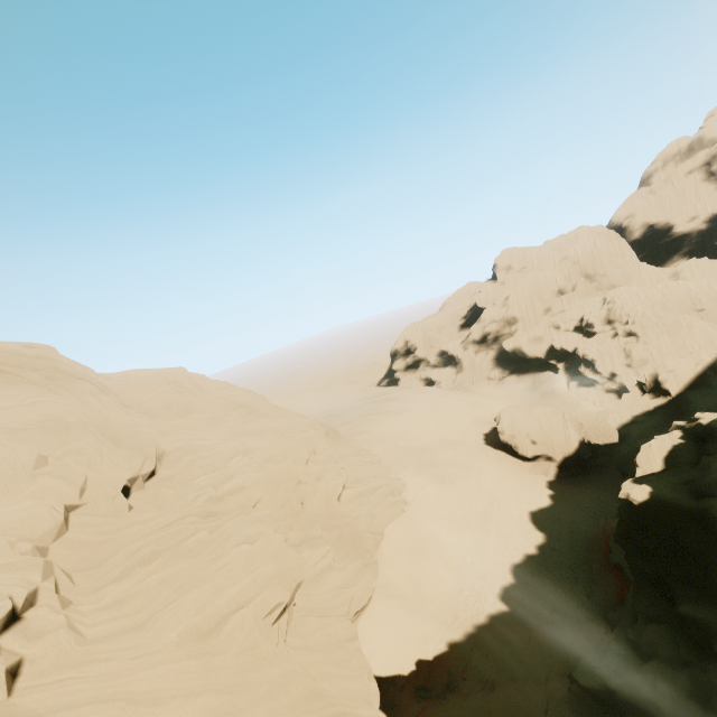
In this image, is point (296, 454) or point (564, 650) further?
point (296, 454)

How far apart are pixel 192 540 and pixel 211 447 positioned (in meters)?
9.97

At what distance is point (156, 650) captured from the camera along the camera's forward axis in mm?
10242

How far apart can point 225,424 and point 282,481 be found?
856 cm

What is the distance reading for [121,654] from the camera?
979 cm

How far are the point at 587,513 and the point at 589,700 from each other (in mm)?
18330

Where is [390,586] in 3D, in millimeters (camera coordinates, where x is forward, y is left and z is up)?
(24234, -2158, -15412)

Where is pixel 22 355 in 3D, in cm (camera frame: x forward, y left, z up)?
(2059, 1927, 16)

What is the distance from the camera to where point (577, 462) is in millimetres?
38812

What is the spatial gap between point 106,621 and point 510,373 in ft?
244

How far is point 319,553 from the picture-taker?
21.9m

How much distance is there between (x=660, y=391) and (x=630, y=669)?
2428 centimetres

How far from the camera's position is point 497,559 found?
28422mm

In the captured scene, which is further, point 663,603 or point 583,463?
point 583,463

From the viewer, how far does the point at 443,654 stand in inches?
811

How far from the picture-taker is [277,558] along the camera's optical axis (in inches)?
577

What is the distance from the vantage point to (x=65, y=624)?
970cm

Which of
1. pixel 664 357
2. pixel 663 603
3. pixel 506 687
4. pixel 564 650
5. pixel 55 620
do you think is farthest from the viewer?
pixel 664 357

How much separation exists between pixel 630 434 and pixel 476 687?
68.7 feet

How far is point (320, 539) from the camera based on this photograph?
22906 millimetres

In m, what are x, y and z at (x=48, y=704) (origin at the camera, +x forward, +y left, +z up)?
(7.45, 6.44, -7.19)

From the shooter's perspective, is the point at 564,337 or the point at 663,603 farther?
the point at 564,337

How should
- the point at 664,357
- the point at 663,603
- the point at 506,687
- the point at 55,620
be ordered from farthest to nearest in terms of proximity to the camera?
the point at 664,357 → the point at 506,687 → the point at 663,603 → the point at 55,620
